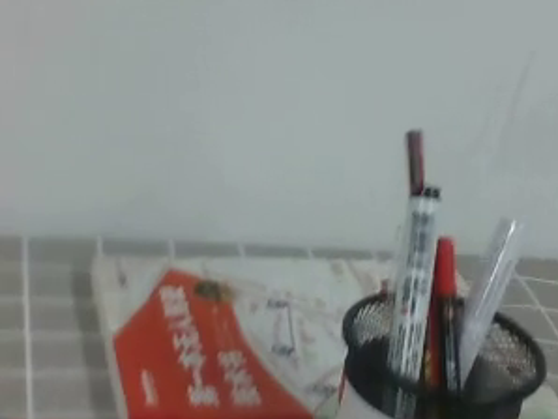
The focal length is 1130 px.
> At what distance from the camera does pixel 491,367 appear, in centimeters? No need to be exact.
49
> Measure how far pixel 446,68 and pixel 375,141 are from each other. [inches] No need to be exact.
3
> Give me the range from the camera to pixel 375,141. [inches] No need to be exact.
30
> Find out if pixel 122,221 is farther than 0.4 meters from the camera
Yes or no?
Yes
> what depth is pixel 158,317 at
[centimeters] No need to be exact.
64
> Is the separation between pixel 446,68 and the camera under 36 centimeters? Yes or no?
No
